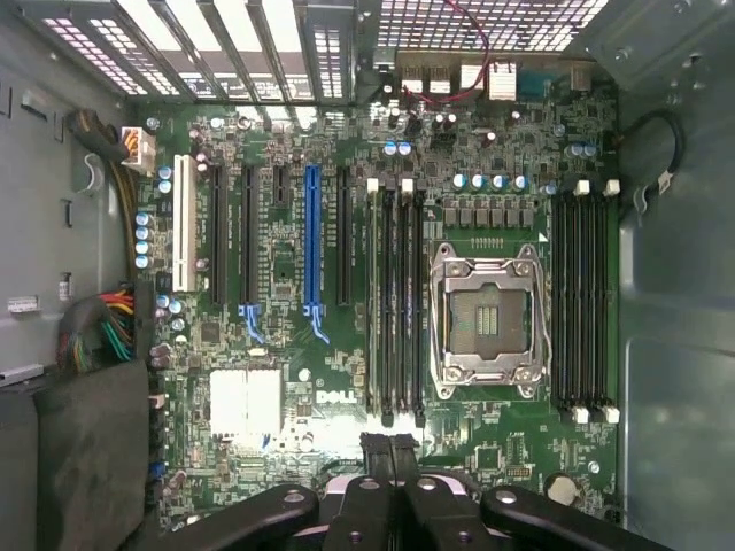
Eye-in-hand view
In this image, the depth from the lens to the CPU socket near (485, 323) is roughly 30 centimeters.
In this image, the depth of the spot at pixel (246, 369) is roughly 30 centimeters.
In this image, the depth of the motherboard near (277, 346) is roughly 30 centimeters.
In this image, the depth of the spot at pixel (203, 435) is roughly 29 centimeters.
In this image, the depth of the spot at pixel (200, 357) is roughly 30 centimeters.
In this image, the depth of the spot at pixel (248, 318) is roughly 28 centimeters.
